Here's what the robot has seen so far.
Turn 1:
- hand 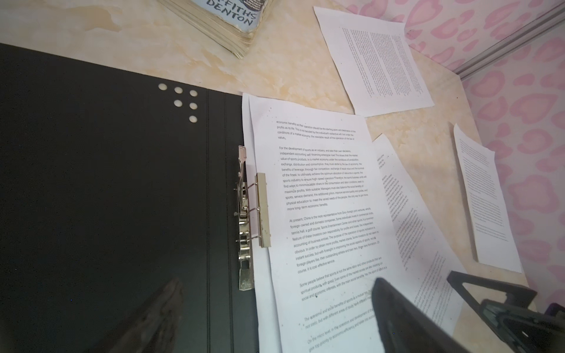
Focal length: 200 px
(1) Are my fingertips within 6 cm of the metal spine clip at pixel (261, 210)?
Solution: Nope
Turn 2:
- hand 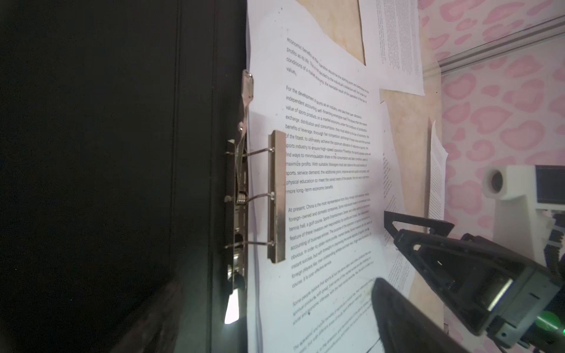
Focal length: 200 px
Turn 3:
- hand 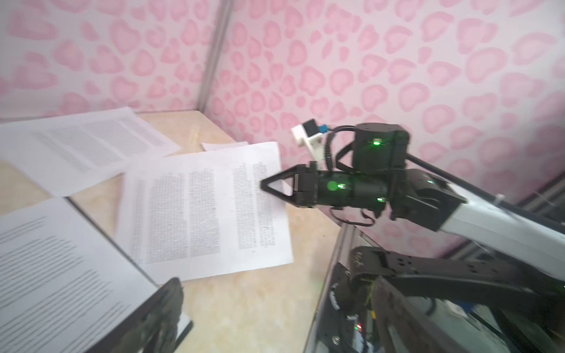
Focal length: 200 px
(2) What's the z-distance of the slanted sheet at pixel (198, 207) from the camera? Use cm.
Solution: 36.3 cm
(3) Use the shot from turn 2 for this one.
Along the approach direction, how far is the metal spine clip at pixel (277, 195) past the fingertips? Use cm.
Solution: 4.0 cm
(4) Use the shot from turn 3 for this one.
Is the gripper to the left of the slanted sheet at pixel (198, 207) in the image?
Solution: Nope
